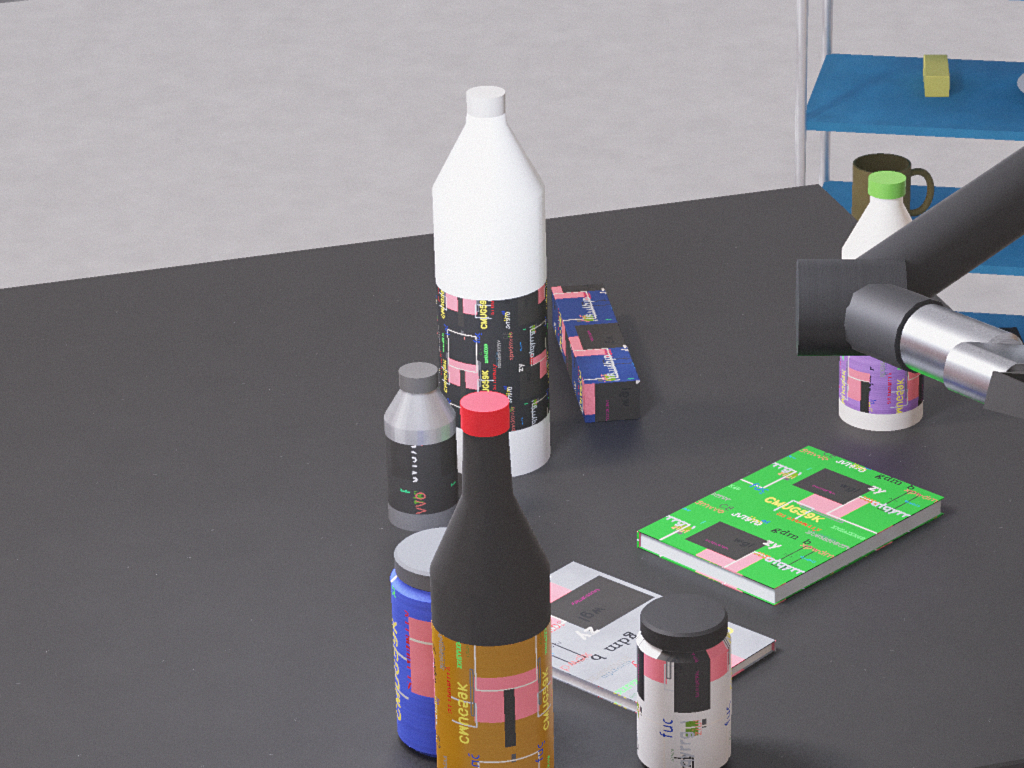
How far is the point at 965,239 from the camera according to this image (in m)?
2.12

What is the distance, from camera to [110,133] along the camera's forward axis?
5878 mm

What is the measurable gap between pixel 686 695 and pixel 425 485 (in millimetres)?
417

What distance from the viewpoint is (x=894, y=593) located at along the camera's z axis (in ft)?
7.61

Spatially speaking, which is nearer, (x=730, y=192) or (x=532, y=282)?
(x=532, y=282)

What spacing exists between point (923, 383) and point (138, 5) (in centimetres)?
424.2

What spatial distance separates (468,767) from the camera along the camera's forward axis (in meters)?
2.00

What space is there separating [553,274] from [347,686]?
2.506 ft

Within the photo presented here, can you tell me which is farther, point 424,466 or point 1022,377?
point 424,466

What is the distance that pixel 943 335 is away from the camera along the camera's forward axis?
201.7 cm

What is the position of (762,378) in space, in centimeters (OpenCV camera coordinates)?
(21.4, -0.5, 267.1)

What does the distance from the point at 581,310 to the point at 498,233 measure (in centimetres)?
31.2

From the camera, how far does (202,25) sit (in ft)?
21.19

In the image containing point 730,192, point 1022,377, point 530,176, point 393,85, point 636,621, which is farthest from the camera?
point 393,85

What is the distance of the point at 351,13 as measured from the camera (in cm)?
650.8

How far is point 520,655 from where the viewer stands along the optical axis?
1.96m

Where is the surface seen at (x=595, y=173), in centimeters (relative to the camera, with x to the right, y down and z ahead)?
(15.0, -37.8, 562.4)
